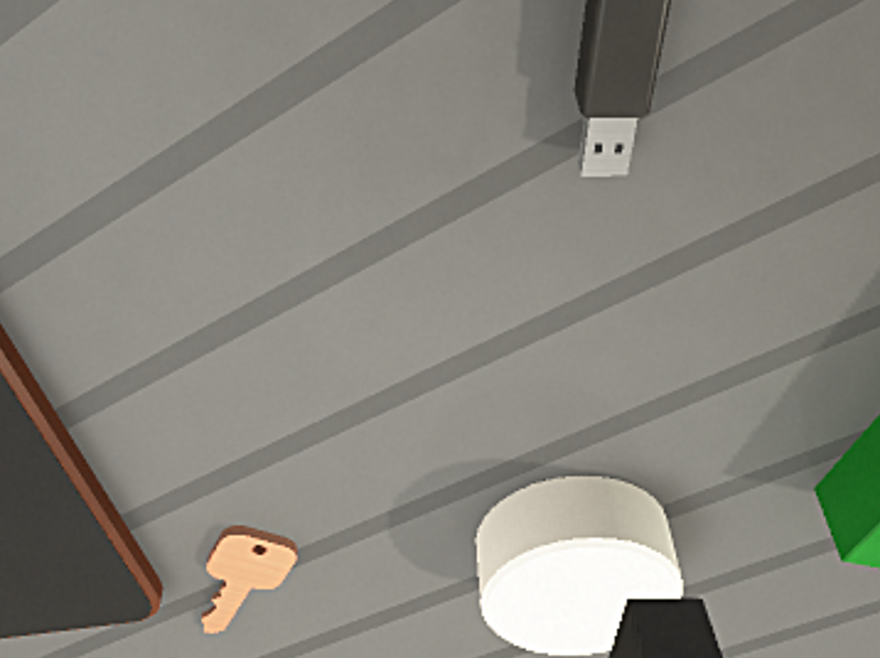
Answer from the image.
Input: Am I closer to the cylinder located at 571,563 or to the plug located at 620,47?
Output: plug
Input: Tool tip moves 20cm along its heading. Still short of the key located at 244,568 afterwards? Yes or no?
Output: no
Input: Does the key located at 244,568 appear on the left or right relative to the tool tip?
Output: left
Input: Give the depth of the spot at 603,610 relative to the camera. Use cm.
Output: 25.5
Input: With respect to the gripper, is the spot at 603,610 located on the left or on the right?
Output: right
